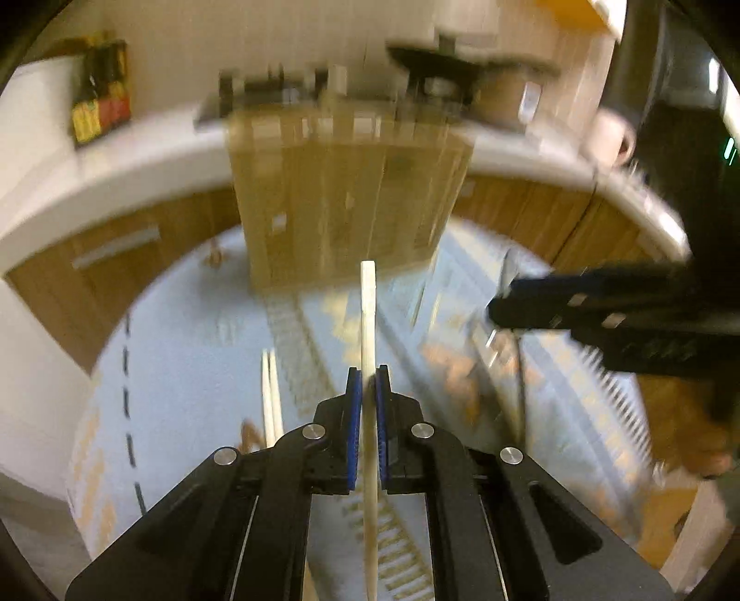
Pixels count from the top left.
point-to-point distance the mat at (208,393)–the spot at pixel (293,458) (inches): 5.9
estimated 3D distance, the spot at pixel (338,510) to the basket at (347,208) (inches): 7.9
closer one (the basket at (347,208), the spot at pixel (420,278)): basket at (347,208)
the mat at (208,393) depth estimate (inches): 6.9
